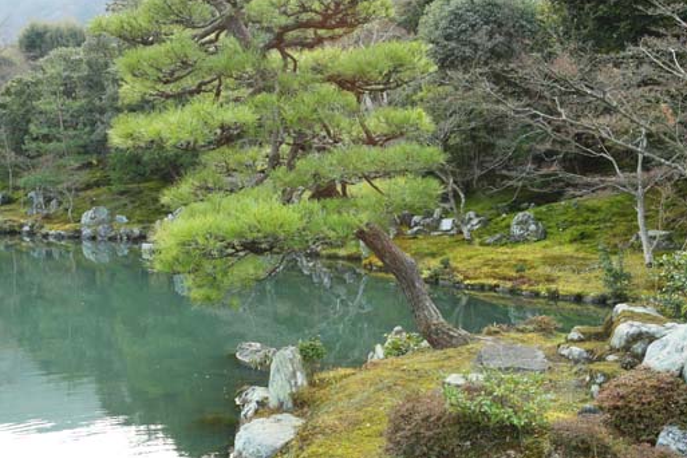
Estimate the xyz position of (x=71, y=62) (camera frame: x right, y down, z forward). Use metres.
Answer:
(-19.59, -11.89, 58.45)

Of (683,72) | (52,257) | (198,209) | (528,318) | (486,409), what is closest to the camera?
(486,409)

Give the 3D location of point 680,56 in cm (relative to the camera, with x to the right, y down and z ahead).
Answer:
(1154, -584, 2570)

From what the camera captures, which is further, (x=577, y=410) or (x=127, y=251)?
(x=127, y=251)

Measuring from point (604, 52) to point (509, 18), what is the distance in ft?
27.0

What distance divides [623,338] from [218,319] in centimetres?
1482

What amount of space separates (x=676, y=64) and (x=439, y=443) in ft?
33.1

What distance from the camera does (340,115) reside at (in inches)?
511

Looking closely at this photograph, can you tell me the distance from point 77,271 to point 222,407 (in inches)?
951

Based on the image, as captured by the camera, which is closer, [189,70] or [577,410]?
[577,410]

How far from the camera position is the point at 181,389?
16475mm

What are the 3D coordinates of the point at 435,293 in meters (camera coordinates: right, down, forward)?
(3.44, 2.43, 27.72)

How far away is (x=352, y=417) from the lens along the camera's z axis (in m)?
11.4

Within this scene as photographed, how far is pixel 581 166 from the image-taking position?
36440 millimetres

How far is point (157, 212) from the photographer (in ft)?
168

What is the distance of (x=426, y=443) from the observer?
9591 mm

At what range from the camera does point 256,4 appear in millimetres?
12883

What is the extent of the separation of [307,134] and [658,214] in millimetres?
22183

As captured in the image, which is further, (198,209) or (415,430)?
(198,209)

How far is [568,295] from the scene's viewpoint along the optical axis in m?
24.9

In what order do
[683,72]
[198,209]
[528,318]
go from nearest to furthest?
[198,209] → [683,72] → [528,318]

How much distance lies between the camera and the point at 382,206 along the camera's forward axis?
41.4ft

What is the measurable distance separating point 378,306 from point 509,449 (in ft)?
54.2
